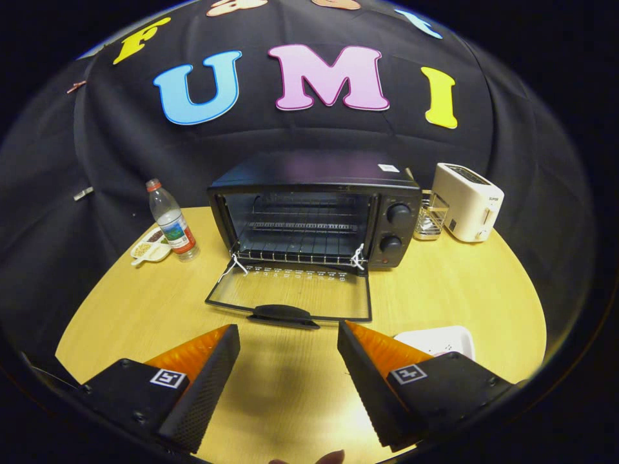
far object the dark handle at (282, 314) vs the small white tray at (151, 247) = small white tray
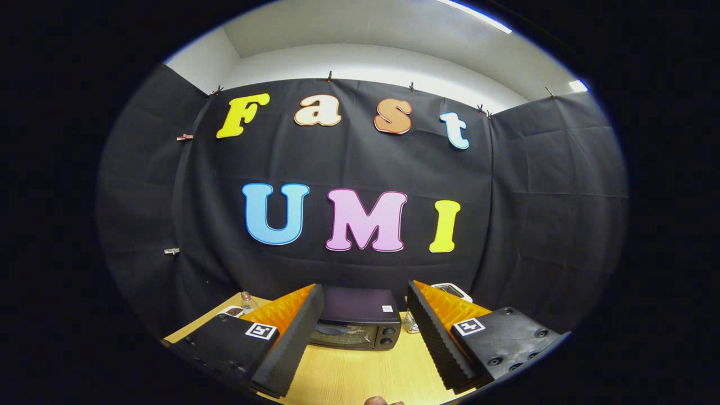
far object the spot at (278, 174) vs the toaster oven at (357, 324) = spot at (278, 174)
